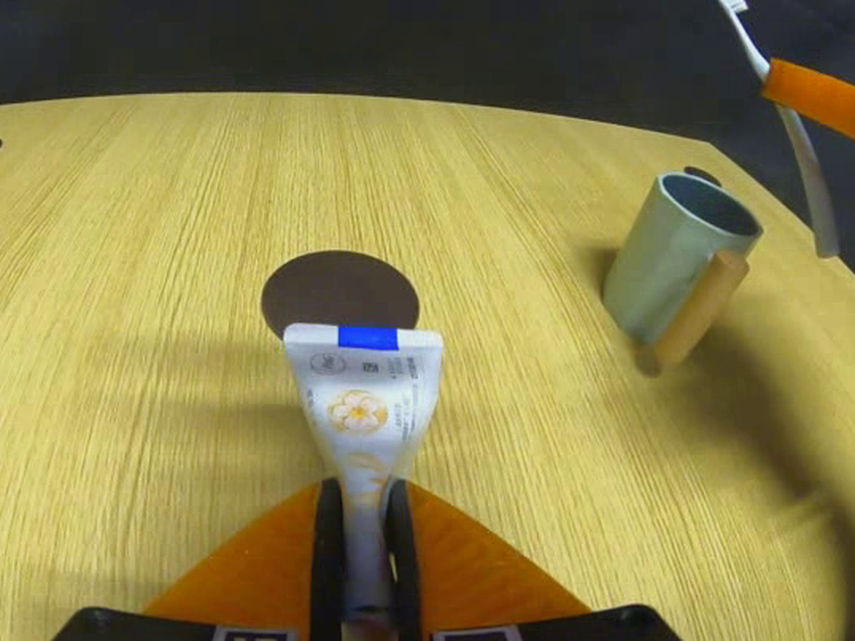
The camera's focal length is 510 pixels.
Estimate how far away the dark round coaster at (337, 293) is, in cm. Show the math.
True size ~ 8.8 cm
Opposite edges: (262, 295), (412, 286)
Apparent size = sqrt((412 - 262)**2 + (295 - 286)**2) = 150 px
Depth = focal length * true size / apparent size = 510 * 8.8 / 150 = 29.9 cm
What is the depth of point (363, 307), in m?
0.282
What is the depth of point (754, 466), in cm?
20.7
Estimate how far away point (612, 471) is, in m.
0.207
